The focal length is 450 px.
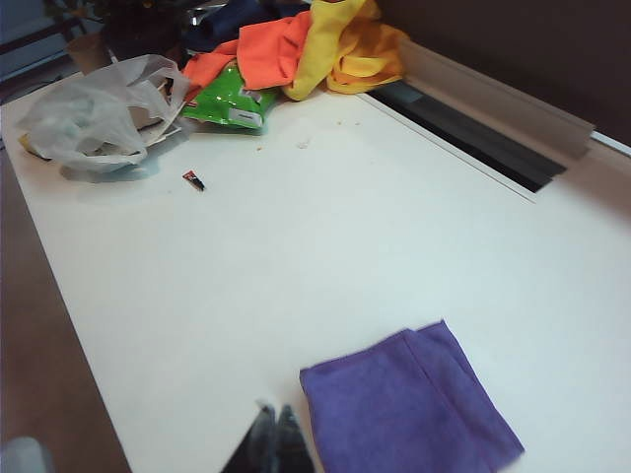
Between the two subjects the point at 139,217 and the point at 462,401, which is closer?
the point at 462,401

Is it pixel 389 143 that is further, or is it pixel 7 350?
pixel 7 350

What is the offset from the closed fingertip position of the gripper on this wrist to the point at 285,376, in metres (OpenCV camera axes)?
(-0.029, 0.112, 0.376)

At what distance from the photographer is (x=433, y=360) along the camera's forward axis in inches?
17.36

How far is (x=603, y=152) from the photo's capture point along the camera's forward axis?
0.615m

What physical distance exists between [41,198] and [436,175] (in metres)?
0.617

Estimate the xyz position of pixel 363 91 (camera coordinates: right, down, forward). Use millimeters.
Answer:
(74, -253, 789)

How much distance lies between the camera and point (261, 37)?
0.780 meters

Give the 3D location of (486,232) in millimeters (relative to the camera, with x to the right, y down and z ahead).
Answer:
(205, -4, 556)

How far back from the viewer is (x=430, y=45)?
0.759 metres

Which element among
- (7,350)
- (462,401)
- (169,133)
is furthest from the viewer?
(7,350)

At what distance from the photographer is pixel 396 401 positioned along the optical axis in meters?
0.426

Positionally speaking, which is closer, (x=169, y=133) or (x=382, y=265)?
(x=382, y=265)

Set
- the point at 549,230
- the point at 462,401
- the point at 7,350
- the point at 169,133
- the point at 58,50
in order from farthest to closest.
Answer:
the point at 58,50 → the point at 7,350 → the point at 169,133 → the point at 549,230 → the point at 462,401

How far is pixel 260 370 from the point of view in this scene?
48.0 cm

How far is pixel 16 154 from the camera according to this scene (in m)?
0.816

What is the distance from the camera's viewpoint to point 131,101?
0.692 metres

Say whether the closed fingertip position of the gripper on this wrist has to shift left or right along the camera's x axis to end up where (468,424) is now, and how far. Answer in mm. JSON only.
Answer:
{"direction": "right", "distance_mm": 139}

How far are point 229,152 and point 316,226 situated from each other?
23.1cm

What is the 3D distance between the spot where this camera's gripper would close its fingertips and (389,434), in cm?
35.0

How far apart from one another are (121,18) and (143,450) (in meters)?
0.711

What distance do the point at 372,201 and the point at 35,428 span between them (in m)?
1.305

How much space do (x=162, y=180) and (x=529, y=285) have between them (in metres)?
0.545

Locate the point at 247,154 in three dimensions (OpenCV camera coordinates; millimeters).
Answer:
(-118, -131, 723)

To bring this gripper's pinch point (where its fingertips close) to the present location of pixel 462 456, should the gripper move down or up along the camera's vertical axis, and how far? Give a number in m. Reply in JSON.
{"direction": "down", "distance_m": 0.149}

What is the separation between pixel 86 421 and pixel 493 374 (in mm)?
1282

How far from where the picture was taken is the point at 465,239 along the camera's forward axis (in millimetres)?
553
